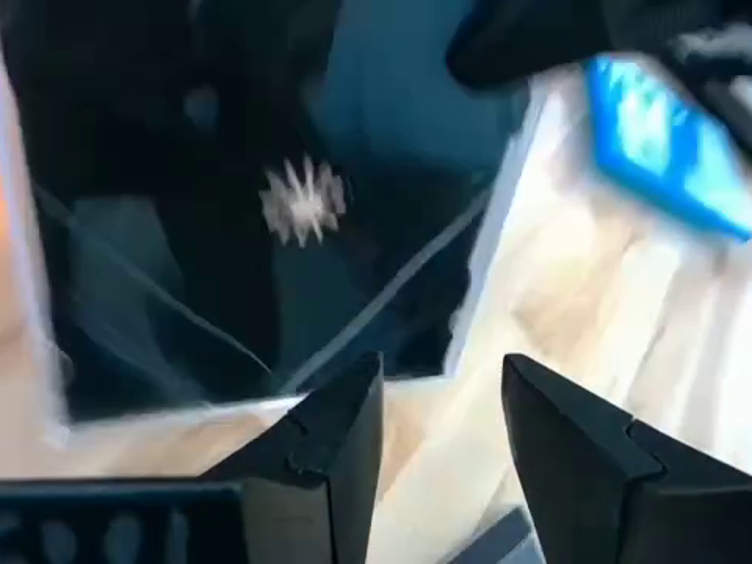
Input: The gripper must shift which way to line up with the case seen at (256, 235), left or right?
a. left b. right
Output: a.
